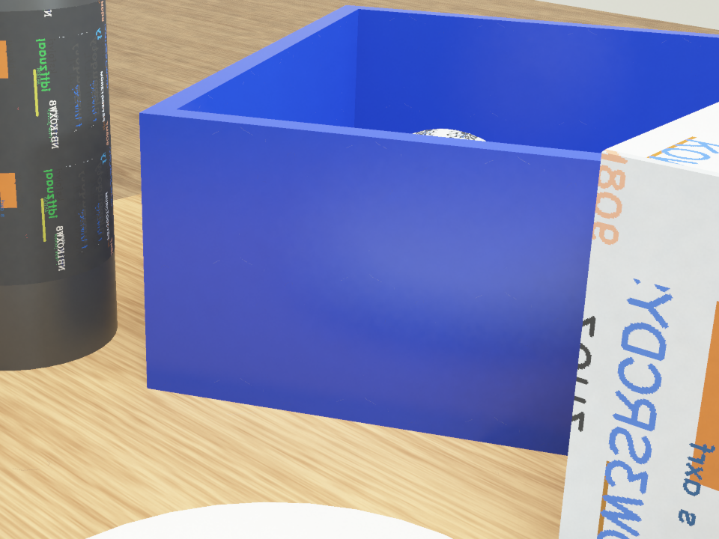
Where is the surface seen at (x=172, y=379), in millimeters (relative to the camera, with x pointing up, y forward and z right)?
(-47, 514, -79)

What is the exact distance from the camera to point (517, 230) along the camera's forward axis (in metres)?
0.452

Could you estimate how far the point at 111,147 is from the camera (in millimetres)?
3199

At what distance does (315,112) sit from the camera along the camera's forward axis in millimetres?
675

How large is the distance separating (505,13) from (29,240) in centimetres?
522.6

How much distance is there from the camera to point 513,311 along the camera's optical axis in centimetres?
46.3

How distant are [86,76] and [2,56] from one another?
3.8 cm

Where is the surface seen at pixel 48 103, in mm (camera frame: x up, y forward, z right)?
(68, 496, -127)

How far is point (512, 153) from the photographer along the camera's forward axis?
443 millimetres

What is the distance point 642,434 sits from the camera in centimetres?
34.4

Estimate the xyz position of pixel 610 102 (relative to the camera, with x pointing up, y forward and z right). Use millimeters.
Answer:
(98, 715, 147)

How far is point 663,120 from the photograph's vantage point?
2.331 ft

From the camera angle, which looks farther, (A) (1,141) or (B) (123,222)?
(B) (123,222)

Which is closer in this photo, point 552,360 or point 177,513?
point 177,513

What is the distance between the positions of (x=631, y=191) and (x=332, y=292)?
0.178 m

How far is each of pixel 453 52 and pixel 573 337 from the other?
0.311m

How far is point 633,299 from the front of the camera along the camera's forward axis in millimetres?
334

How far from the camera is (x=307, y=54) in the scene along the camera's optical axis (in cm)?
64.6

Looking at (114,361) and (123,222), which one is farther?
(123,222)

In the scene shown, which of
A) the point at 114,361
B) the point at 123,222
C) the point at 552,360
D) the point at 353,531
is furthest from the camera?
the point at 123,222

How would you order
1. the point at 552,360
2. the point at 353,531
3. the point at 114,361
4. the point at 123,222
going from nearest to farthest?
the point at 353,531 → the point at 552,360 → the point at 114,361 → the point at 123,222

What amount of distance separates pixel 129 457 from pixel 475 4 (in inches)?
215.60

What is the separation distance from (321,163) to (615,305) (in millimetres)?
160
